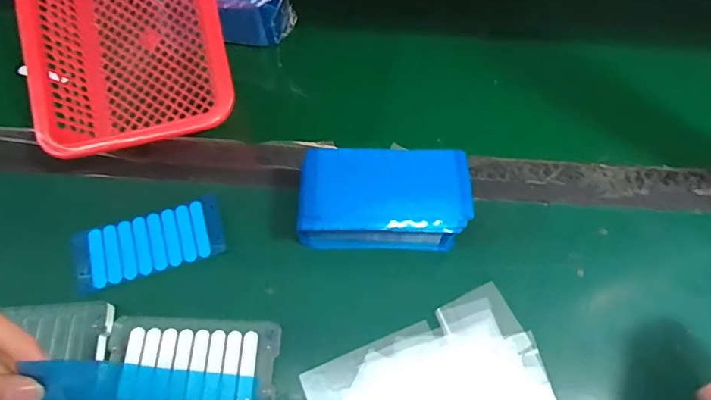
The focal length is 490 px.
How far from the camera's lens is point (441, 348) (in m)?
0.36

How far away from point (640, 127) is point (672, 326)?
285 millimetres

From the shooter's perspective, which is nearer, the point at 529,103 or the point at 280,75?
the point at 280,75

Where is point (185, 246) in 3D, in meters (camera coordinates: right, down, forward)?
(-0.137, 0.038, 0.388)

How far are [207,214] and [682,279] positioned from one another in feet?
1.27

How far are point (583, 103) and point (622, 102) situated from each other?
4.6cm

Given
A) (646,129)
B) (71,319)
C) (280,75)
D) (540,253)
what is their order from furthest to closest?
(646,129), (280,75), (540,253), (71,319)

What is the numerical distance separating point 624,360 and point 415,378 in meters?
0.16

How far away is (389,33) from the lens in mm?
550

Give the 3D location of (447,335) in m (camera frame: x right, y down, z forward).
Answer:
(0.069, 0.102, 0.364)

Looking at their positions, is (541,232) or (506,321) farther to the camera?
(541,232)

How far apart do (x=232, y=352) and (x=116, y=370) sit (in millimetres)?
135

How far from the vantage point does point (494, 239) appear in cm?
39.9

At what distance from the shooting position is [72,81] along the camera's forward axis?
15.89 inches

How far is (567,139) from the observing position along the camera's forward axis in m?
0.58

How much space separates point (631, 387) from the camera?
1.159 ft

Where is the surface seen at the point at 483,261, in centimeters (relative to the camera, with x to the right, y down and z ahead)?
(10.2, 5.0, 38.9)

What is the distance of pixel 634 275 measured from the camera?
1.280ft

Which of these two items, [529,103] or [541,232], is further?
[529,103]

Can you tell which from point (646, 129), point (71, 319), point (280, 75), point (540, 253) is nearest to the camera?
point (71, 319)

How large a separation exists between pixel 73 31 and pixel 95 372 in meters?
0.29

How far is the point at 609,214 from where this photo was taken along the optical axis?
41.3 centimetres

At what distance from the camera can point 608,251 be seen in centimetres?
39.9
